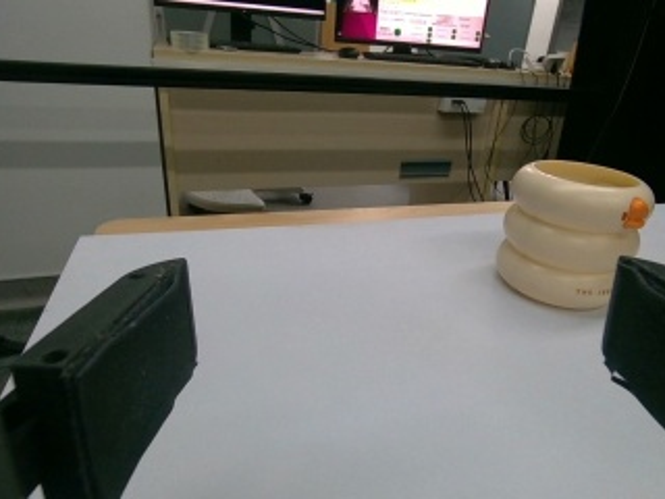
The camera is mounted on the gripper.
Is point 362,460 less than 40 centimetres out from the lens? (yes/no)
Yes.

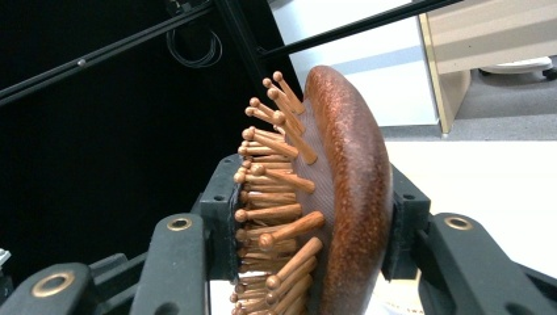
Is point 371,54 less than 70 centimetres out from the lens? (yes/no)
No.

